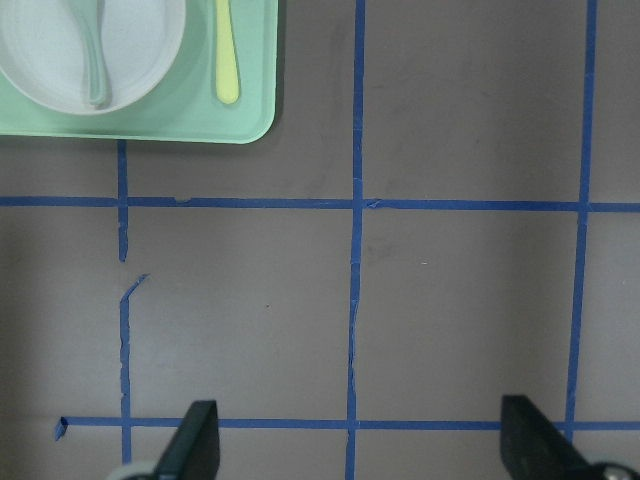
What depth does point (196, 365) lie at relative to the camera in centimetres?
50.3

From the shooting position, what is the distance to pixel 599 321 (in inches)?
19.70

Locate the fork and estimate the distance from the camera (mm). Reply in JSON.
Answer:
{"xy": [227, 50], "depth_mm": 473}

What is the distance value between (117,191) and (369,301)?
0.291m

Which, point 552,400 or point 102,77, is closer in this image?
point 102,77

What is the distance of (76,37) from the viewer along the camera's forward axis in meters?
0.471

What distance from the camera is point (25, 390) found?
1.657 ft

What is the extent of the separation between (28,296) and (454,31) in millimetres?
528

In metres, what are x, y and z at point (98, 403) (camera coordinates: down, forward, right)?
(0.177, 0.506, -0.244)

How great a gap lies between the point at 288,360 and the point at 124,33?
0.380m

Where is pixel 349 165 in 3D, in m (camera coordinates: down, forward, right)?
(-0.080, 0.486, 0.029)

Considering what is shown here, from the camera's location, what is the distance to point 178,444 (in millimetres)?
118

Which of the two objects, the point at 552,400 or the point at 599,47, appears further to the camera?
the point at 552,400

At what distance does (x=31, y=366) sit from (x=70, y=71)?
1.041ft

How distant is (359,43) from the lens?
1.563ft

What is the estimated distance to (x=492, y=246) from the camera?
0.494 metres

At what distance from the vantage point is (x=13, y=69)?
0.473 metres
